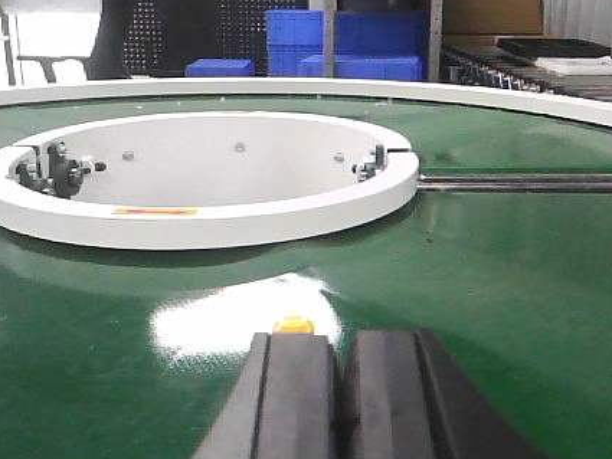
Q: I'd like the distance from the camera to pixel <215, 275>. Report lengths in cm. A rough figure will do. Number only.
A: 68
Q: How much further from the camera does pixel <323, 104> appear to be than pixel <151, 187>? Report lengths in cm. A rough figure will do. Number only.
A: 41
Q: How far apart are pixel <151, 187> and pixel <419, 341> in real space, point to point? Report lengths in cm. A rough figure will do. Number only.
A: 118
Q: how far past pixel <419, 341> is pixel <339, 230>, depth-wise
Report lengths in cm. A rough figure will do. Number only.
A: 67
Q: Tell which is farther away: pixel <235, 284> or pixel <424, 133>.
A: pixel <424, 133>
